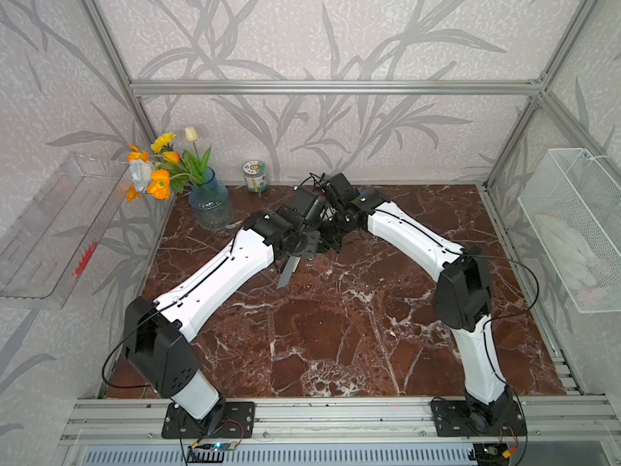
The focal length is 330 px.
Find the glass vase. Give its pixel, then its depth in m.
(209, 201), 1.021 m
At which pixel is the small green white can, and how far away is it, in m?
(257, 179), 1.169 m
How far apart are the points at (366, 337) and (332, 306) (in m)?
0.12
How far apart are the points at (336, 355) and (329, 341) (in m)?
0.04
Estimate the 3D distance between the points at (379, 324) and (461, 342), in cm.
31.9
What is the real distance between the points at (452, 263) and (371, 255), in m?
0.50
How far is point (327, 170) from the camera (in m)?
1.24
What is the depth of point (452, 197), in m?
1.19
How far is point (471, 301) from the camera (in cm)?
56.5
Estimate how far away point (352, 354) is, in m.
0.85
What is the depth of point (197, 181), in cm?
96.9
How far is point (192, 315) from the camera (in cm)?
44.0
